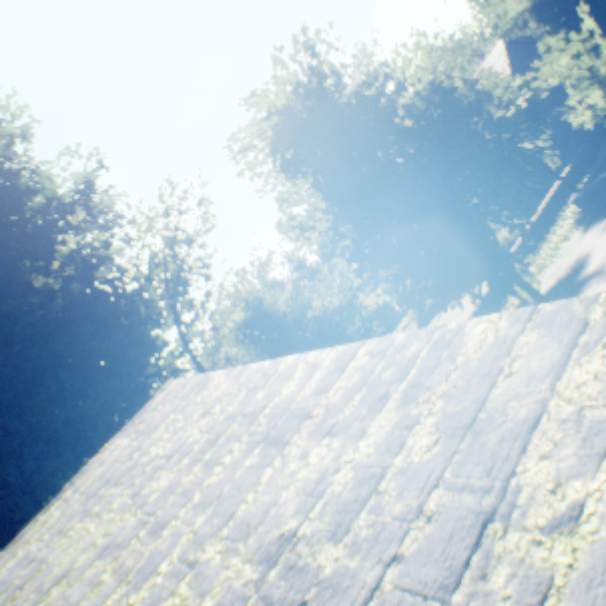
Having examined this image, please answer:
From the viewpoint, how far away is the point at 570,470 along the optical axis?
2354 millimetres

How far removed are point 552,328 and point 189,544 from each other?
8.35ft

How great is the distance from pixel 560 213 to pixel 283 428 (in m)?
26.2

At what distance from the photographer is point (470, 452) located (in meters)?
2.86

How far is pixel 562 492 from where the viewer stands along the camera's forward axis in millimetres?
2308

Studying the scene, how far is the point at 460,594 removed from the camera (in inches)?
91.4

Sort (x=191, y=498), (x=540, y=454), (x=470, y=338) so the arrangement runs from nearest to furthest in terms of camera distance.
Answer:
(x=540, y=454) < (x=470, y=338) < (x=191, y=498)

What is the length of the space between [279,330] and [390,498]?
1747 centimetres

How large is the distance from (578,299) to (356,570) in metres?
1.58

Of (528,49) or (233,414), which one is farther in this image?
(528,49)

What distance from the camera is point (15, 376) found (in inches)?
1228

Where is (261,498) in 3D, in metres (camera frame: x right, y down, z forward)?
(-0.23, 1.08, 4.01)

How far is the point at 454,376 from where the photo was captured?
11.3ft

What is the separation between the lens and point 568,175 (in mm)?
29458

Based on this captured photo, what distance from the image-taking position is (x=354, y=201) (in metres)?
12.4

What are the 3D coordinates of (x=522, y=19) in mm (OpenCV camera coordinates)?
(3133, -4039, 8422)

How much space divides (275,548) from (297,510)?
0.71 feet

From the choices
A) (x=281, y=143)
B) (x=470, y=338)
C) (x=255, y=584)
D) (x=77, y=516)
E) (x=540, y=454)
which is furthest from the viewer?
(x=281, y=143)

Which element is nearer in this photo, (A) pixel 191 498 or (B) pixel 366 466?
(B) pixel 366 466

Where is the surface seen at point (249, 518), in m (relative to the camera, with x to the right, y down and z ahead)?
(-0.29, 1.16, 3.92)

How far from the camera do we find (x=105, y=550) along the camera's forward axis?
528cm

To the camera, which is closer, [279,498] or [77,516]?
[279,498]

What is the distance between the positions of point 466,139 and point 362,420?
968 cm
